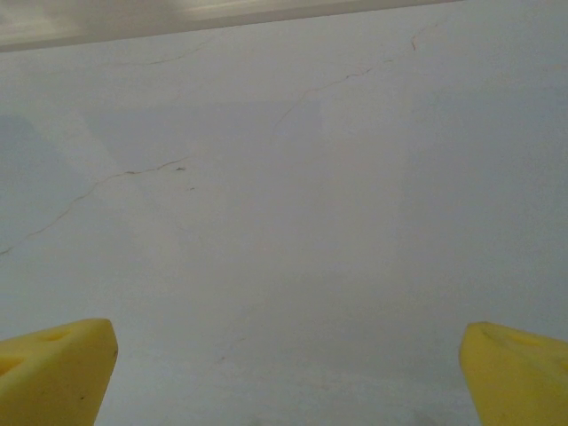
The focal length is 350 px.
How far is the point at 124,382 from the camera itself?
6.45 inches

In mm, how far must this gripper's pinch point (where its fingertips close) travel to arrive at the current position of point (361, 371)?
72

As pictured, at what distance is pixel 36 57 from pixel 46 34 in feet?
0.16

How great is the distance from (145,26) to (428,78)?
1.173 feet

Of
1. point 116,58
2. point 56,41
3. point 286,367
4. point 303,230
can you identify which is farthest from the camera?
point 56,41

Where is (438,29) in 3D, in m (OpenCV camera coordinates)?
(0.138, -0.161, 0.304)

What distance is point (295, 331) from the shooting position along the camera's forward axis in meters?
0.16

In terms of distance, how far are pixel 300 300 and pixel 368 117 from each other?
14.5 cm

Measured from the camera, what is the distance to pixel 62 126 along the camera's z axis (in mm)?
323

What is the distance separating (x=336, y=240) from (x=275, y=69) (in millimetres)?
192

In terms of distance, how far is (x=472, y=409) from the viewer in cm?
13.2

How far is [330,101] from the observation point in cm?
26.9

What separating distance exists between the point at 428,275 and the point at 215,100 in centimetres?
22.4

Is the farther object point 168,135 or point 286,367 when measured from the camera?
point 168,135

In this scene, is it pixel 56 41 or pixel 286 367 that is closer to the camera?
pixel 286 367

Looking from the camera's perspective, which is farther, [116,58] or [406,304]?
[116,58]

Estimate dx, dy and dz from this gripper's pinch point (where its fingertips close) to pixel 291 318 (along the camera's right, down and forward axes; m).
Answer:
(0.003, 0.017, 0.074)

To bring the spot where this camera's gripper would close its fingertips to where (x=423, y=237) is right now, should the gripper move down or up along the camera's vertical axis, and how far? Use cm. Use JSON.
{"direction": "up", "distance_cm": 2.1}

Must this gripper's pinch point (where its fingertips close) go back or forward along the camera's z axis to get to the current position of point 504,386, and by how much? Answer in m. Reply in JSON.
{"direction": "back", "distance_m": 0.018}

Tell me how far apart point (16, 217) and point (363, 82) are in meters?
0.28

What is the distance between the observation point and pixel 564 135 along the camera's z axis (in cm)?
20.6

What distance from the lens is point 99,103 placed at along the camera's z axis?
13.28 inches

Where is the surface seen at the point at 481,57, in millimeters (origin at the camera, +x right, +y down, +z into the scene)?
(155, -121, 268)

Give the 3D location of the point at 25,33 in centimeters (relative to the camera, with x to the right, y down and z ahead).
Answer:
(-35.3, -24.7, 47.5)

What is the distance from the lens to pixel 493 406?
0.08 metres

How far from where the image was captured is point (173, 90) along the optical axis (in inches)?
12.80

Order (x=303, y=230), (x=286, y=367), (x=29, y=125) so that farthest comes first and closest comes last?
(x=29, y=125)
(x=303, y=230)
(x=286, y=367)
